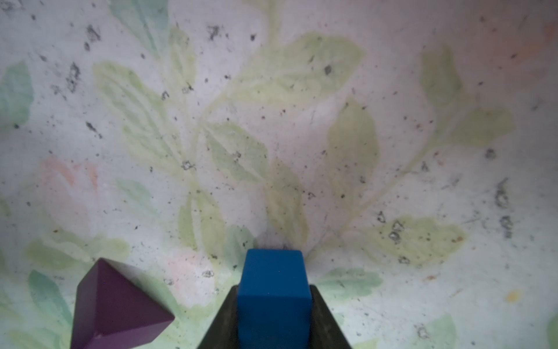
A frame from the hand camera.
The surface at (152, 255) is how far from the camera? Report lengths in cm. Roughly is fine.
12cm

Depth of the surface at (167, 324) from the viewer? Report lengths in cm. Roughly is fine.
12cm

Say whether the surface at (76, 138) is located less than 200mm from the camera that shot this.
Yes

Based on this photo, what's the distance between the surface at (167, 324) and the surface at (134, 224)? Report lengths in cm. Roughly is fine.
6cm

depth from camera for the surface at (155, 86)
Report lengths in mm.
92mm

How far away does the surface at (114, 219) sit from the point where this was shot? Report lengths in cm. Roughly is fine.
11cm

